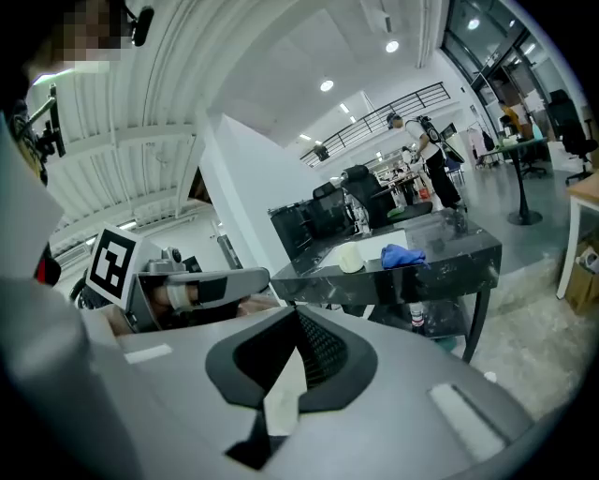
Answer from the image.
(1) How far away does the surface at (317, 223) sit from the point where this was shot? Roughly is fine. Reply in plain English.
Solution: Judging by eye, the surface at (317, 223) is 80 in from the camera.
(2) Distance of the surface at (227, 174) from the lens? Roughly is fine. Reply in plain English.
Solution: Measured from the camera, the surface at (227, 174) is 45 in away.
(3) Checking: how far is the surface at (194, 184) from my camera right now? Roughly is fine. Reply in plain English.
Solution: The camera sees the surface at (194, 184) at a depth of 99 in.
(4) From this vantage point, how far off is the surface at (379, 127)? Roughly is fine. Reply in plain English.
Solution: Seen from the camera, the surface at (379, 127) lies at a depth of 168 in.
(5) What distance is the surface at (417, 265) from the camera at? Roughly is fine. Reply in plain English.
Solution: From the lens, the surface at (417, 265) is about 13 in away.
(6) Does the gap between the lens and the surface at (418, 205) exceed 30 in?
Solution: yes
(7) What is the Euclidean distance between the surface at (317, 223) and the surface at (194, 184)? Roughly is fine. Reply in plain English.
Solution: The segment joining the surface at (317, 223) and the surface at (194, 184) has a length of 107 in.
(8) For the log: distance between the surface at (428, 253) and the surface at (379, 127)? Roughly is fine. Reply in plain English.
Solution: Straight-line distance, the surface at (428, 253) to the surface at (379, 127): 255 in.
